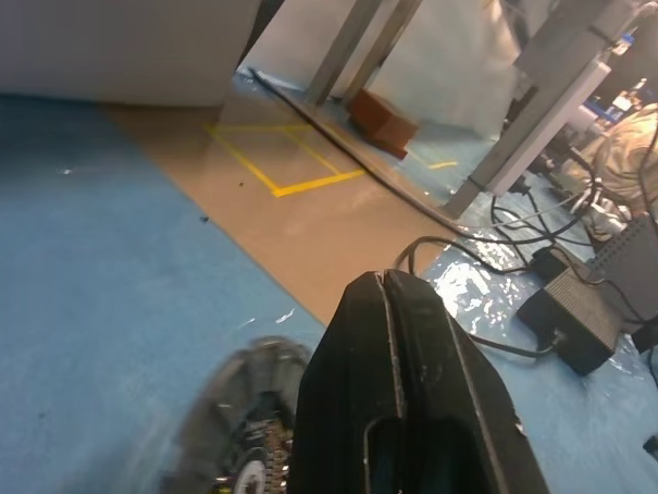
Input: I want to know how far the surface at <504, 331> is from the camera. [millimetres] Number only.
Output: 475
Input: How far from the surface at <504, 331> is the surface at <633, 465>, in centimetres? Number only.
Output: 16.3
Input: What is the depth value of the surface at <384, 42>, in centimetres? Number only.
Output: 84.7
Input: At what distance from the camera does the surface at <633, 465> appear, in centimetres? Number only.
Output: 38.6
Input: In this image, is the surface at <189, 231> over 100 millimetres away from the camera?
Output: Yes
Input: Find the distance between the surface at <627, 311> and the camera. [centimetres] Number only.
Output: 63.7
